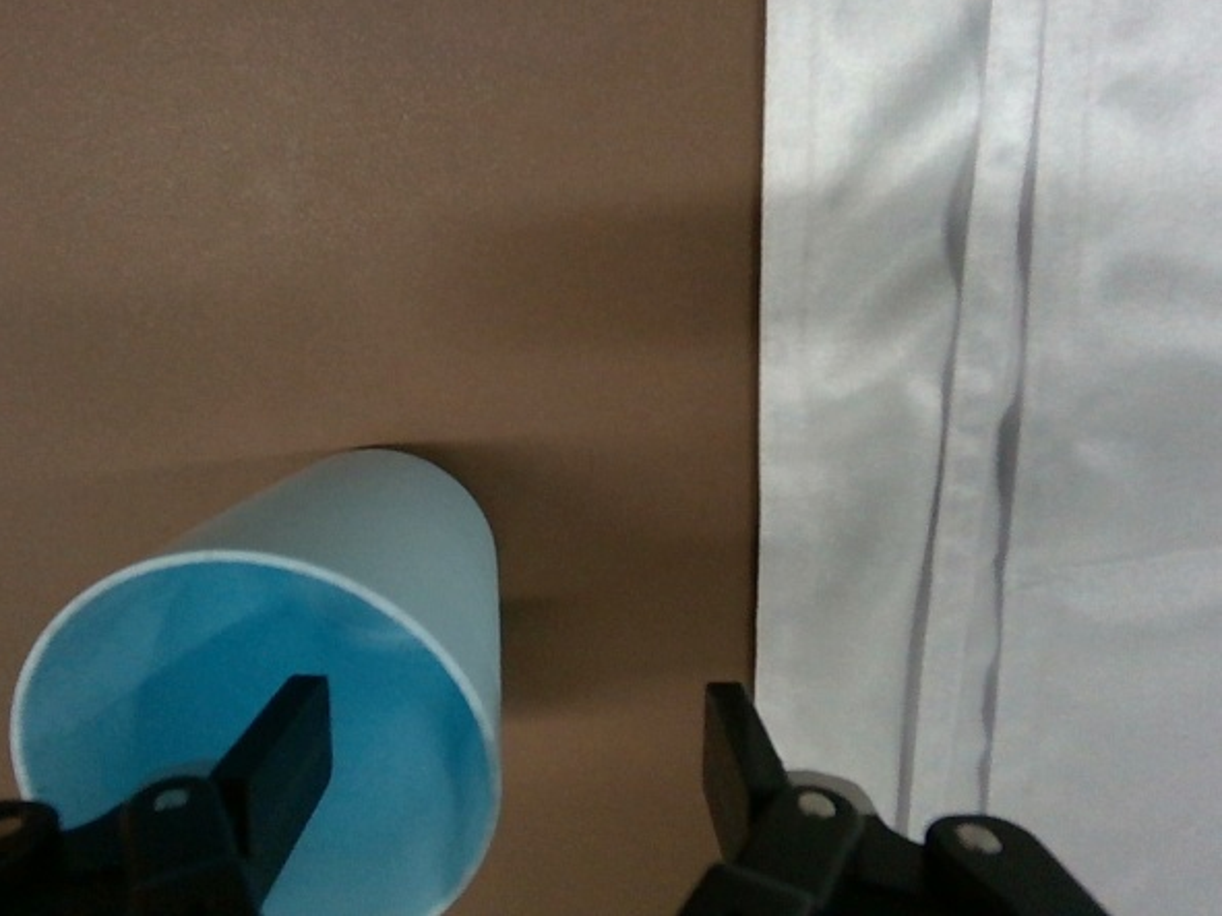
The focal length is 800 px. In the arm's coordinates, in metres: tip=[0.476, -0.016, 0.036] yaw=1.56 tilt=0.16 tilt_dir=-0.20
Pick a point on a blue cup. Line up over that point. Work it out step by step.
Blue cup: at (350, 575)
Going straight down, the gripper lands at: (531, 628)
Offset right in the picture ≈ -0.019 m
Offset up in the picture ≈ 0.053 m
Picture right, in the arm's axes = (cos(yaw), sin(yaw)) = (cos(1.56), sin(1.56)) = (0.011, 1.000)
Picture up, in the arm's axes = (-sin(yaw), cos(yaw)) = (-1.000, 0.011)
Move = offset right × picture right + offset up × picture up = -0.019 × (0.011, 1.000) + 0.053 × (-1.000, 0.011) = (-0.053, -0.018) m
New position = tip + move = (0.476, -0.016) + (-0.053, -0.018) = (0.423, -0.034) m
Length of the move = √((-0.053)² + (-0.018)²) = 0.056 m
Lined up to begin with (within 0.02 m)? 0.056 ≥ 0.02, so no
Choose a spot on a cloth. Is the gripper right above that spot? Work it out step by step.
Cloth: at (989, 563)
Going straight down, the gripper lands at: (531, 628)
Offset right in the picture ≈ 0.114 m
Offset up in the picture ≈ 0.018 m
Picture right, in the arm's axes = (cos(yaw), sin(yaw)) = (cos(1.56), sin(1.56)) = (0.011, 1.000)
Picture up, in the arm's axes = (-sin(yaw), cos(yaw)) = (-1.000, 0.011)
Move = offset right × picture right + offset up × picture up = 0.114 × (0.011, 1.000) + 0.018 × (-1.000, 0.011) = (-0.017, 0.114) m
New position = tip + move = (0.476, -0.016) + (-0.017, 0.114) = (0.459, 0.098) m
Length of the move = √((-0.017)² + 0.114²) = 0.115 m
Lined up (within 0.02 m)? 0.115 ≥ 0.02, so no
